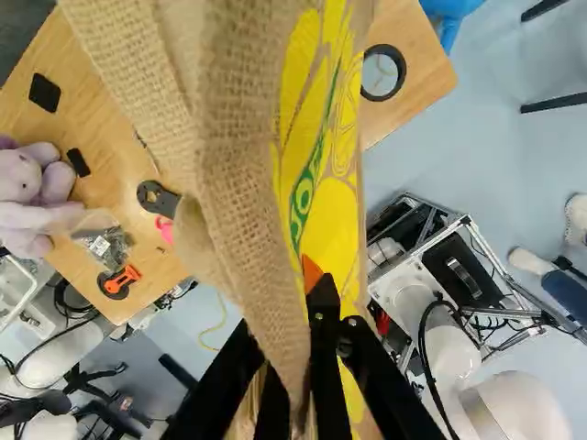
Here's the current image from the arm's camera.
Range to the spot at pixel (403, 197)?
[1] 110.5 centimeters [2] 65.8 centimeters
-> 1
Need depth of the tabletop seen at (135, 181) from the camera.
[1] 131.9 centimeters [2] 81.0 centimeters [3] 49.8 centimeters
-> 3
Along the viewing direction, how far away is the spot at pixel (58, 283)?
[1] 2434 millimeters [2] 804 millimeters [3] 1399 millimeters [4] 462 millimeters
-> 2
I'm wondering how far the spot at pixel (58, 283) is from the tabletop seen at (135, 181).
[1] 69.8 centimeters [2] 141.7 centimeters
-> 1
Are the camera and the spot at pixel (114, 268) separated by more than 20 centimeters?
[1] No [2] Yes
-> 2
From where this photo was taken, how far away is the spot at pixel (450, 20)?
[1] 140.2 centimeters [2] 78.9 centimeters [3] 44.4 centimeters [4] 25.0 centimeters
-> 2
